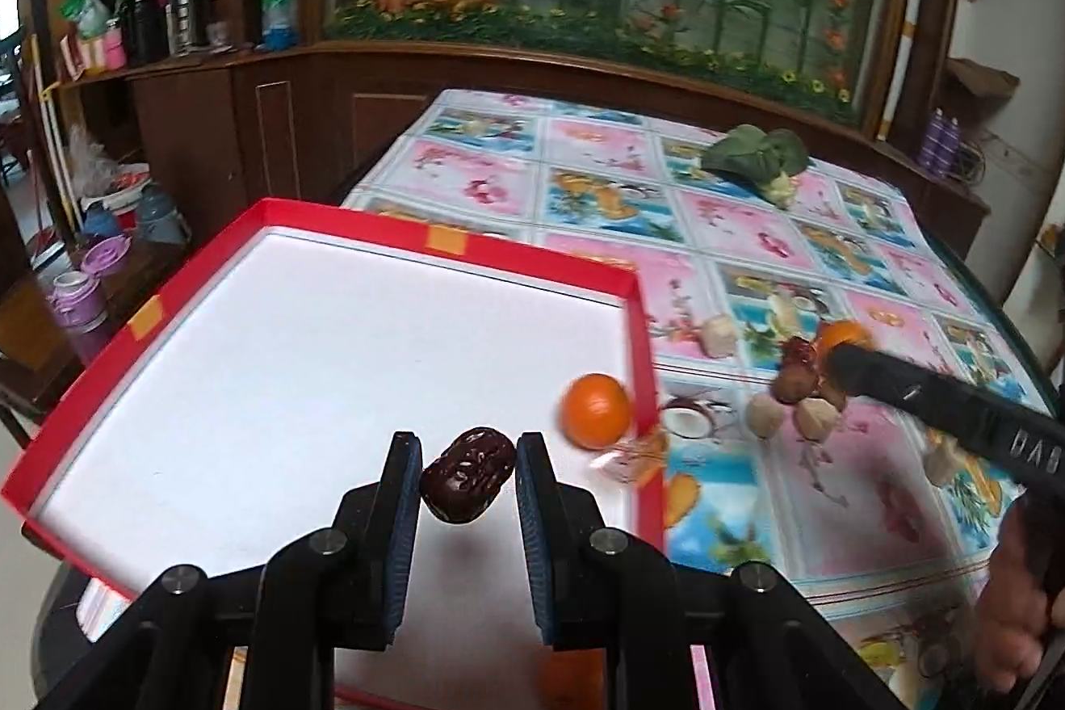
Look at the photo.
- With a depth crop keeping only points closer than some threshold, which of the orange @ (596,403) or the dark date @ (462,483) could be kept while the other is removed?
= the dark date
- Using a heat-style depth colormap where near is light and far is dark, would the dark date or the orange @ (596,403) be the darker patch? Answer the dark date or the orange @ (596,403).
= the orange
